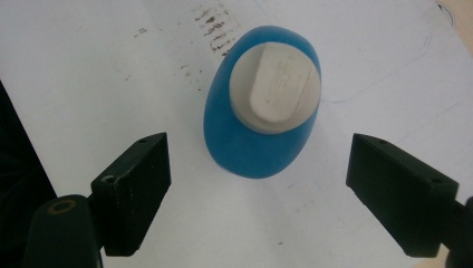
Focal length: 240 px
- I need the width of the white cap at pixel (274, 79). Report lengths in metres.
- Around 0.032 metres, I'd say.
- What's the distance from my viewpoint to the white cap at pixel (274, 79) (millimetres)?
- The white cap at pixel (274, 79) sits about 78 millimetres away.
